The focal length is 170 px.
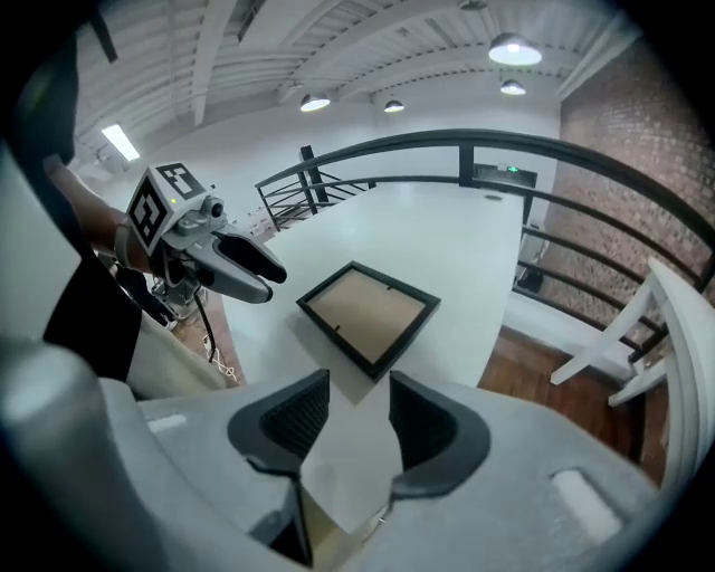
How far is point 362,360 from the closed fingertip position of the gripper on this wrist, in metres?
0.051

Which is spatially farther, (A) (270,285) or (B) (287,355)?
(A) (270,285)

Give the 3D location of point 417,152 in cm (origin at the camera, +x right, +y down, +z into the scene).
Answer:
(171.2, -396.2, 408.7)

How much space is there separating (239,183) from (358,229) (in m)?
3.834

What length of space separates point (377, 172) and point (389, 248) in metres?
5.120

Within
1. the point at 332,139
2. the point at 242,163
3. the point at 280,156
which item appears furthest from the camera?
the point at 332,139

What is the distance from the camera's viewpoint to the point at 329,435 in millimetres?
112

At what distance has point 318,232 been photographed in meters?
0.442

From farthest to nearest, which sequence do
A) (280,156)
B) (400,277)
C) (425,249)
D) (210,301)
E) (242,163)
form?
(280,156) → (242,163) → (210,301) → (425,249) → (400,277)

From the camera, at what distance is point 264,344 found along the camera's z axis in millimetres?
200

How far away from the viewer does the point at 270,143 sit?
2713mm

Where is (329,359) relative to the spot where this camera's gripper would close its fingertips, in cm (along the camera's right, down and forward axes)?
(-2.6, 2.5, 6.2)

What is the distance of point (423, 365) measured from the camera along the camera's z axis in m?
0.143

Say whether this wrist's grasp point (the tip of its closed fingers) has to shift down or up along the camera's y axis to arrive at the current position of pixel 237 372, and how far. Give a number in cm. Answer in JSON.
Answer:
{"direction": "down", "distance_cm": 60.4}

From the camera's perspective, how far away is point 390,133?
4.201 metres

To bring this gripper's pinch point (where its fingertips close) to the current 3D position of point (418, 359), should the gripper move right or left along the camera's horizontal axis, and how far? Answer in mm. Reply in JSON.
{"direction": "right", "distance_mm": 63}

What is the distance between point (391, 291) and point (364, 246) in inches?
5.73

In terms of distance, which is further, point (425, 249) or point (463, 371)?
point (425, 249)

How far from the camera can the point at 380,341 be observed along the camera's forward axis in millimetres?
165

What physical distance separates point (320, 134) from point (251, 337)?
498.8cm

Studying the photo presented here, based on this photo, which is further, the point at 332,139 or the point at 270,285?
the point at 332,139

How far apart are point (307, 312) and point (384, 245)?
19.2 cm

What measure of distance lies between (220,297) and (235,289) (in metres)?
2.386

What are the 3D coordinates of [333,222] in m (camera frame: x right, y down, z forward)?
(-0.077, -0.186, 0.477)

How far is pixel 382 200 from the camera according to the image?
54.7 centimetres

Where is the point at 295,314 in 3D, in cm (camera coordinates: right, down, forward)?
(-9.1, 4.1, 22.9)

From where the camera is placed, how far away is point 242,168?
257.9 cm
